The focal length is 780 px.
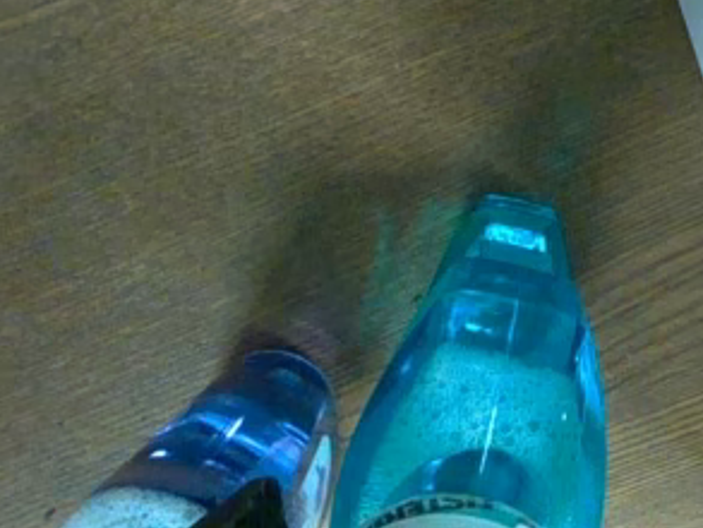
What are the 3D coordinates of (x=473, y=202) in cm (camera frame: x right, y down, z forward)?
(3.7, -1.8, 23.0)

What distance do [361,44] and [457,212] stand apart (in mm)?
56

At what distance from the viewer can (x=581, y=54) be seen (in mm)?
216

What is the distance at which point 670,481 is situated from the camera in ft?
0.764

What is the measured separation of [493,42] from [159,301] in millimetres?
129

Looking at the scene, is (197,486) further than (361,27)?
No

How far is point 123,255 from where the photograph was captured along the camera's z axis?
0.258 m

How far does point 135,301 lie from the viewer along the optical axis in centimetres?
26.0

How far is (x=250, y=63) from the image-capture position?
9.37 inches

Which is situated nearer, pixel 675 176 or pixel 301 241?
pixel 675 176

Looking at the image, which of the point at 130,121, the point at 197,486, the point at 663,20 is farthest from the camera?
the point at 130,121

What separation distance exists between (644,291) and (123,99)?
6.53 inches

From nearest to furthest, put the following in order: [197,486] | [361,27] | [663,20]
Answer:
[197,486] < [663,20] < [361,27]

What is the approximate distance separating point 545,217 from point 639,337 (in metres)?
0.049

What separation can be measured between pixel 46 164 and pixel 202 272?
57mm

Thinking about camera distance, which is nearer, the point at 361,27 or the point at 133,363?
the point at 361,27

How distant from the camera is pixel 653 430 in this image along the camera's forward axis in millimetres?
231

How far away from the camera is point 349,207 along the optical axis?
0.785ft

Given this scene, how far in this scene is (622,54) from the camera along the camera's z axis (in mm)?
213

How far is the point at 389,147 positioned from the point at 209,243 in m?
0.063

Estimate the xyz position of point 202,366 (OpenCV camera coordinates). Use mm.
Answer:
(-45, 32, 259)

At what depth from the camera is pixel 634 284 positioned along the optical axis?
22.4cm

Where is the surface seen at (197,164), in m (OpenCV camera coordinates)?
(-0.044, -0.030, 0.247)
